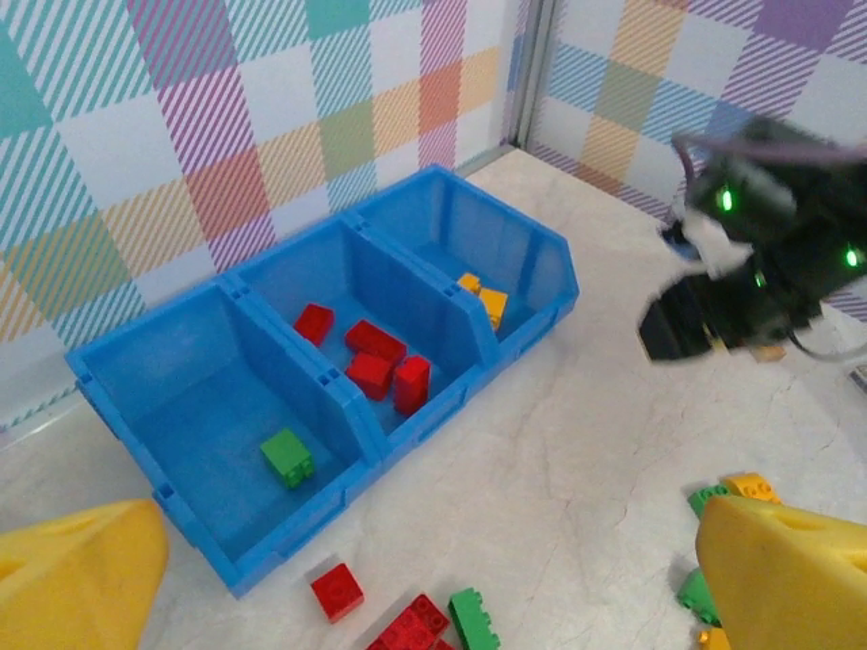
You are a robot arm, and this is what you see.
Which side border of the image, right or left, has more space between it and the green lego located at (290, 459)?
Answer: Right
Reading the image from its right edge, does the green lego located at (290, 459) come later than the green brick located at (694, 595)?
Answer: Yes
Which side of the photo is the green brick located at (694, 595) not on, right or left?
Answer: Left
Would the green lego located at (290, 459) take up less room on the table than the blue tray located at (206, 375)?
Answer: Yes
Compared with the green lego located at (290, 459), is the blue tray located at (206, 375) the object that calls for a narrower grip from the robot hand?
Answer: No
